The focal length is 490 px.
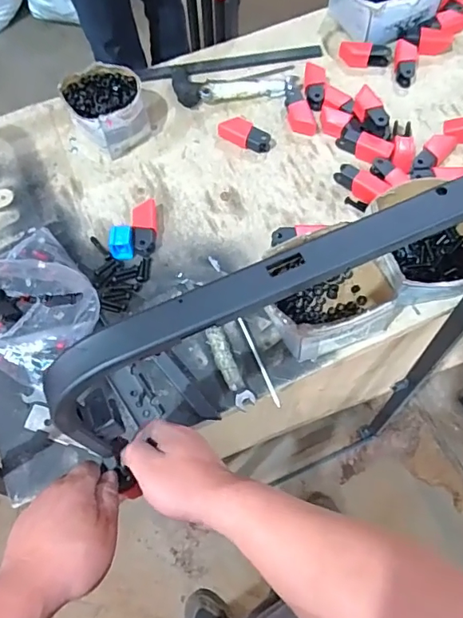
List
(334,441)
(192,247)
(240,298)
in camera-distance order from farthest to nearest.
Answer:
(334,441), (192,247), (240,298)

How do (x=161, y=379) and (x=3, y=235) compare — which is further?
(x=3, y=235)

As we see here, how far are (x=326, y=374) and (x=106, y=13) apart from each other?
1.184 metres

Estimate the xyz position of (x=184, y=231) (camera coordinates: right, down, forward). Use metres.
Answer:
(-0.073, -0.120, 0.753)

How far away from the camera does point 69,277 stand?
25.76 inches

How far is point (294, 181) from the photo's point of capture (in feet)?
2.598

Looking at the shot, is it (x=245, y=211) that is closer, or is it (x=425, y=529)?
(x=245, y=211)

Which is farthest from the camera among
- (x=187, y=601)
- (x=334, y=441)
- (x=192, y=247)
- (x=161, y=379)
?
(x=334, y=441)

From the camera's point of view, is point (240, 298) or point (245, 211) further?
point (245, 211)

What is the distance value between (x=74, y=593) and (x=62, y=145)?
27.03 inches

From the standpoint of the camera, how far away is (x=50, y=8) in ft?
7.034

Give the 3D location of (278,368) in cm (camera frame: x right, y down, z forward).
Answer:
(6.4, 8.0, 65.7)

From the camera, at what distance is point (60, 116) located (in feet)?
2.811

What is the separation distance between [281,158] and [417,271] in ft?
0.961

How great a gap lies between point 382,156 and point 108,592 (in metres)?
1.185

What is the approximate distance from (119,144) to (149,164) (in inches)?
2.21

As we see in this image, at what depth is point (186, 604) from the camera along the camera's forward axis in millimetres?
1210

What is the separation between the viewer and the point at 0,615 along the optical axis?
34.7 centimetres

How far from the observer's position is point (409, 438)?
4.542 feet

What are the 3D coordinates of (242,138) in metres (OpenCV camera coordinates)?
(0.018, -0.281, 0.805)

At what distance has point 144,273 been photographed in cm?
71.9

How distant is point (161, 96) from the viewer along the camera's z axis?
34.00 inches

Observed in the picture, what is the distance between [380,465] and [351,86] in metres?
0.976
